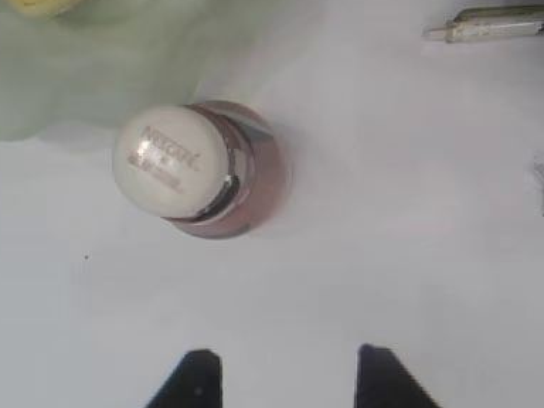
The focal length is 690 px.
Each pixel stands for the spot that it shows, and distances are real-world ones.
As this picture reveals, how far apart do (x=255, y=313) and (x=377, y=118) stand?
0.118 meters

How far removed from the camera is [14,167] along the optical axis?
1.206 feet

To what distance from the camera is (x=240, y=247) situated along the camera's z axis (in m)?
0.359

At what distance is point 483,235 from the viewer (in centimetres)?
34.9

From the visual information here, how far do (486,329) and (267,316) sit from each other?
11.1cm

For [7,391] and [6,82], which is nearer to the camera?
[6,82]

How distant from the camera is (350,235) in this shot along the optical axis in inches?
13.95

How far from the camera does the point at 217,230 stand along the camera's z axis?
258 mm

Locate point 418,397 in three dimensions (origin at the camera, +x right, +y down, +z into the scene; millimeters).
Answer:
(21, 27, 97)

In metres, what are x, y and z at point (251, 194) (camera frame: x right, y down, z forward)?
(-0.007, -0.003, 0.250)

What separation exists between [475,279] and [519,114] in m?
0.085

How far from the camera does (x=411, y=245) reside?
35.2cm

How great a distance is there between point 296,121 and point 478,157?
9.2 centimetres

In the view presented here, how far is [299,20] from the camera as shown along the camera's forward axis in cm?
35.5

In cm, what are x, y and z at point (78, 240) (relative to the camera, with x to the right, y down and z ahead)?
(-10.1, 1.9, 36.6)

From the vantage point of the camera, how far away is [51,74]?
35.1 cm

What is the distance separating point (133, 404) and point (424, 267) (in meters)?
0.167

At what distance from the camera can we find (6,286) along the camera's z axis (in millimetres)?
369

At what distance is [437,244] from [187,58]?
0.153 meters
